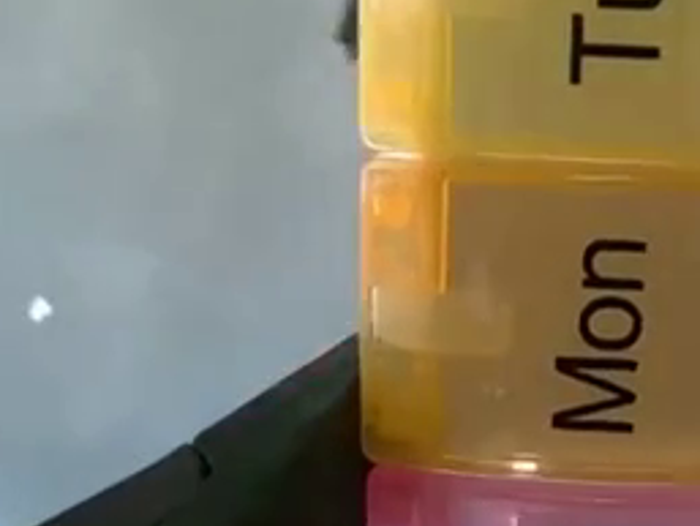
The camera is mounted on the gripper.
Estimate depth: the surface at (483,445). 8.5 cm
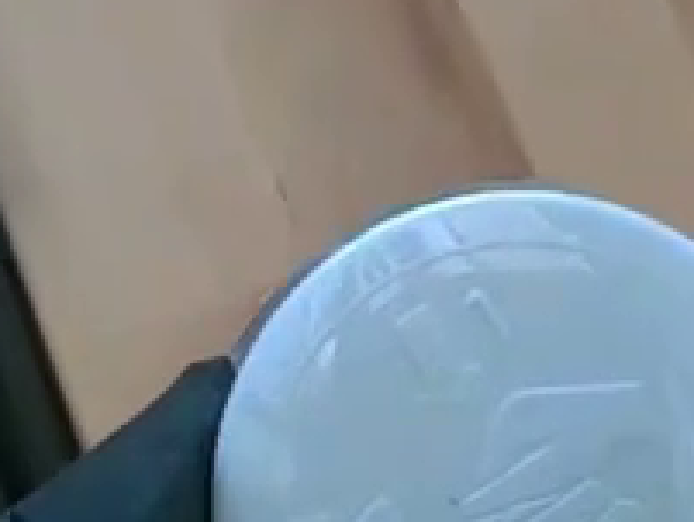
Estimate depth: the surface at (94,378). 20.2 cm
